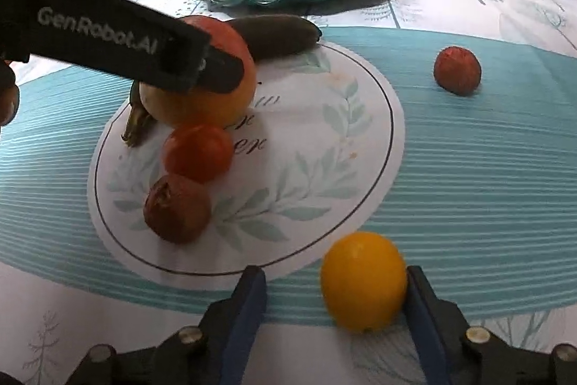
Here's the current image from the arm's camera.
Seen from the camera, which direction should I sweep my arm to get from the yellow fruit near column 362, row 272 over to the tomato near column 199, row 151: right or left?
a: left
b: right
a
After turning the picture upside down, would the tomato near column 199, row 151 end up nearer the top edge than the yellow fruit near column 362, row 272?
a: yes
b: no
b
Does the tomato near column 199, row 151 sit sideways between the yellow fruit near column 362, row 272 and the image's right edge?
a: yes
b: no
b
